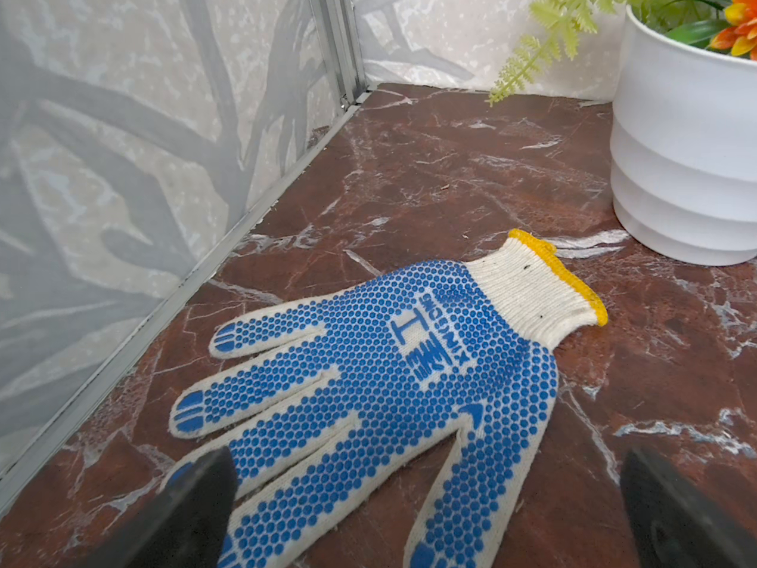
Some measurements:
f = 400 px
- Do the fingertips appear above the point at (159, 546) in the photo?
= yes
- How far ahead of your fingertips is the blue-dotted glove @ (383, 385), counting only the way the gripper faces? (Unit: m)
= 0.084
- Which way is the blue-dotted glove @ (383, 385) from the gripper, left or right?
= left
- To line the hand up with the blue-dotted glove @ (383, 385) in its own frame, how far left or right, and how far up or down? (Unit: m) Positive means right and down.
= [-0.022, 0.058]
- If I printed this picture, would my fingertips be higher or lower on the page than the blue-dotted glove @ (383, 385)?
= lower
